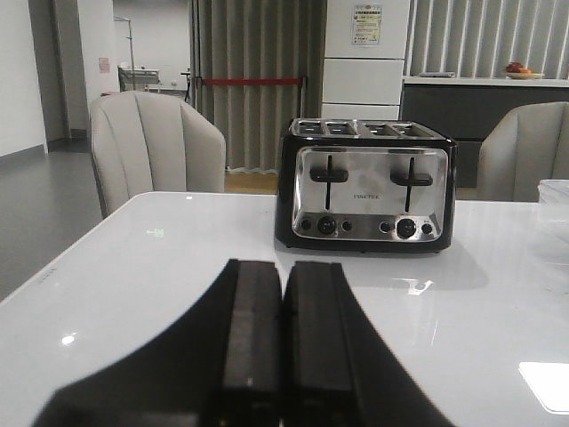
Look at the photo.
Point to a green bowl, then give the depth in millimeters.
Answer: I can't spot any green bowl.
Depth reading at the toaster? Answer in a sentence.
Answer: The depth at the toaster is 622 millimetres.
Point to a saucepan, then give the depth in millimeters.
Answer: This photo doesn't show any saucepan.
